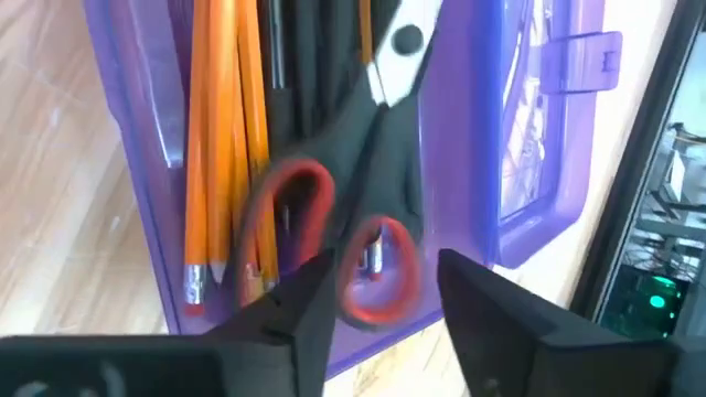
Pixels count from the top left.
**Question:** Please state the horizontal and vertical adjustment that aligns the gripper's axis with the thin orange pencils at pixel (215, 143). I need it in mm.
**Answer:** 54 millimeters to the left and 33 millimeters up

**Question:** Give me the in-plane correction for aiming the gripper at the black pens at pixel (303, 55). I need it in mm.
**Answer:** 29 millimeters to the left and 59 millimeters up

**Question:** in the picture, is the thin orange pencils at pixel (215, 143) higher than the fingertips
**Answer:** yep

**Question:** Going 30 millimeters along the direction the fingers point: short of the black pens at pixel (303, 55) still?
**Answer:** yep

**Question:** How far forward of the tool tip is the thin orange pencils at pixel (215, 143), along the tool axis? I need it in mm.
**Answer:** roughly 16 millimeters

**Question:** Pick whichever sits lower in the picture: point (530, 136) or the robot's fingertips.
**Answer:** the robot's fingertips

